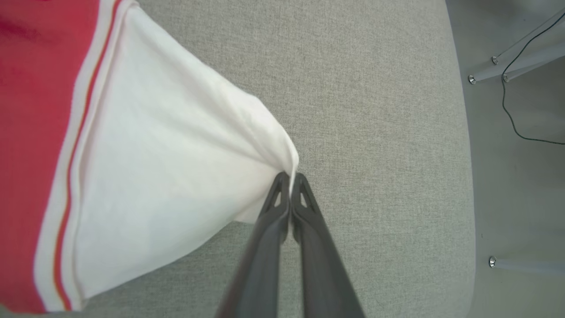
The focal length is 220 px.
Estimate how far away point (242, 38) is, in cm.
15.4
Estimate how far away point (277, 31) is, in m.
0.164
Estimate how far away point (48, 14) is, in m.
0.117
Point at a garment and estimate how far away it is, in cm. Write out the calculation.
Pixel: (148, 153)
Edges: (149, 18), (149, 270)
Size in pixels = 270 − 18 = 252 px
True size ≈ 15.5 cm
Distance from the camera = focal length × true size ÷ size in pixels = 220 × 15.5 ÷ 252 = 13.5 cm
